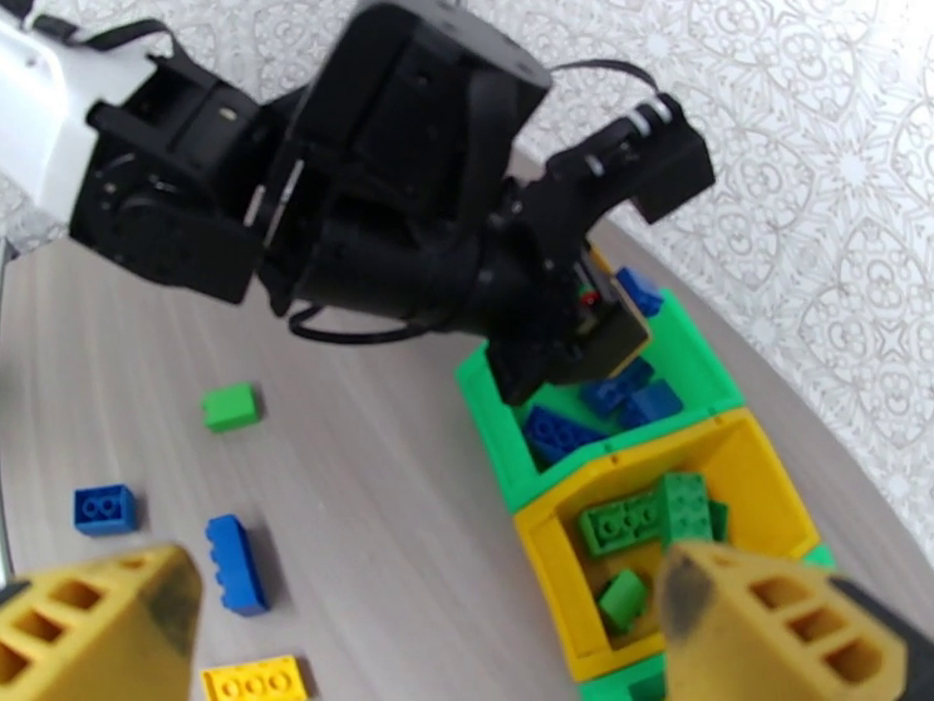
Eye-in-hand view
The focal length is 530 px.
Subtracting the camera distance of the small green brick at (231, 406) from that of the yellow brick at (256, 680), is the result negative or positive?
negative
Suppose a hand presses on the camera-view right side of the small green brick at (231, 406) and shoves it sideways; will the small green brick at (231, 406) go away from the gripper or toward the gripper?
away from the gripper
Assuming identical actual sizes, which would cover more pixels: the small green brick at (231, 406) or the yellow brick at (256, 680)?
the yellow brick
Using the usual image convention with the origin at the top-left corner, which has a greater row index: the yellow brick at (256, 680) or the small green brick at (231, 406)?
the yellow brick
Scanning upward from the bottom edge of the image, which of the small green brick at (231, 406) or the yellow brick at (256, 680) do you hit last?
the small green brick
